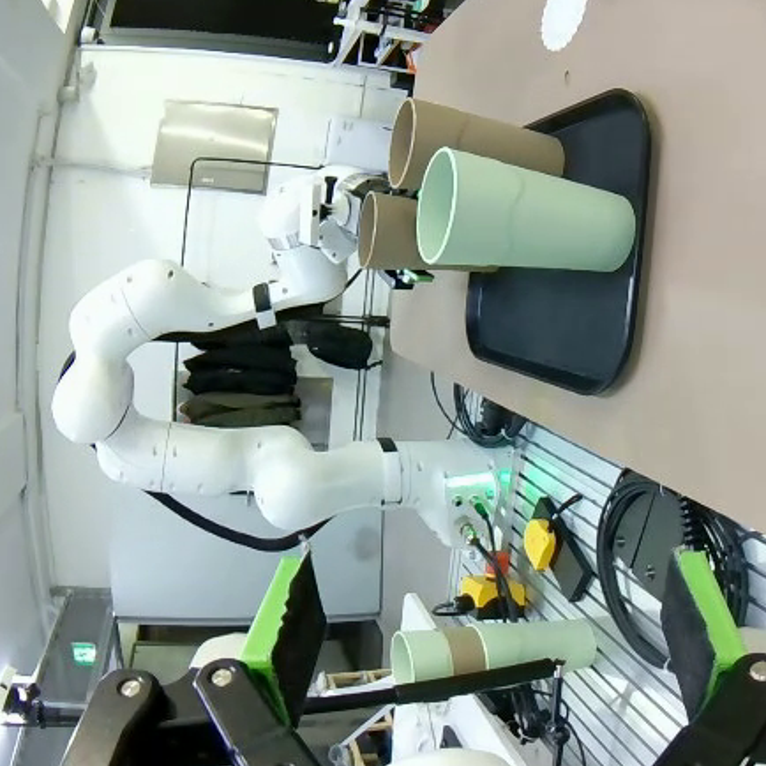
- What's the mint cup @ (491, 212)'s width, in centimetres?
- Maybe 7.4cm.
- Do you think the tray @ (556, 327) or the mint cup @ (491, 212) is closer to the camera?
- Should be the mint cup.
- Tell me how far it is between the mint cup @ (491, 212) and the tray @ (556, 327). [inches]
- It's about 7.8in.
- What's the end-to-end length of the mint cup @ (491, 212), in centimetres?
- I make the mint cup @ (491, 212) about 17.3cm.
